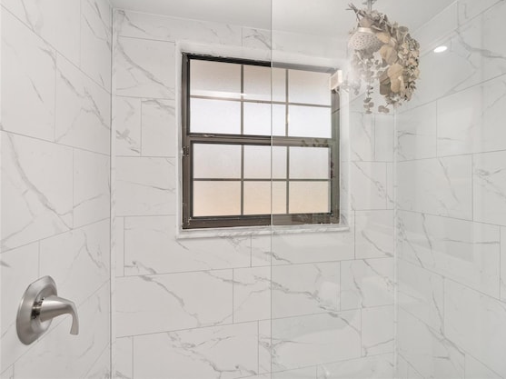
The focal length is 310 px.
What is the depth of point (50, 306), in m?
0.88
